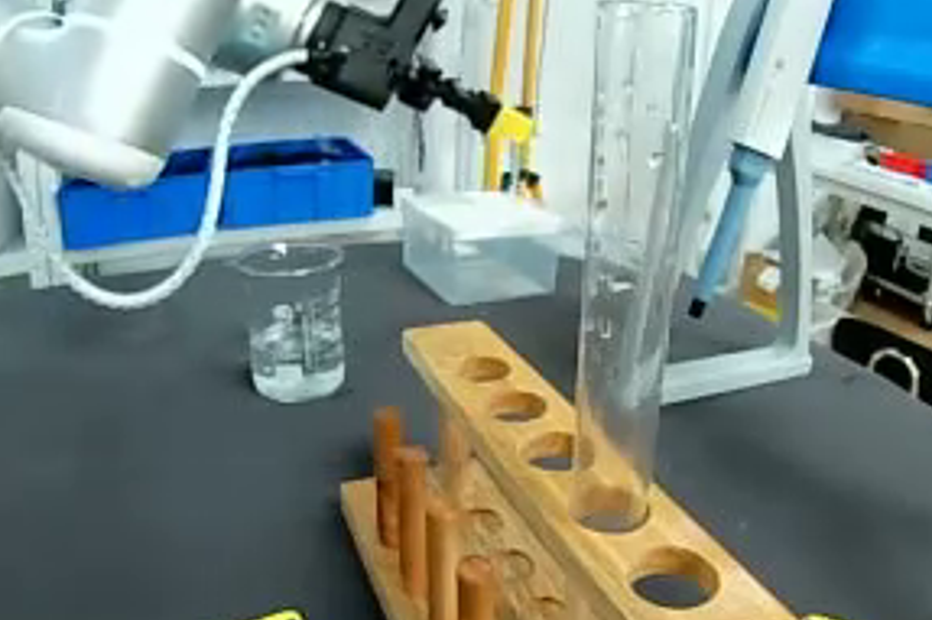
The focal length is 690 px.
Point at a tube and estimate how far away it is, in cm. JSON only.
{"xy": [647, 40], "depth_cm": 11.7}
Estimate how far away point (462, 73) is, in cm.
170.4
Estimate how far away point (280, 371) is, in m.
0.377
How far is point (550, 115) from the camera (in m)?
2.440
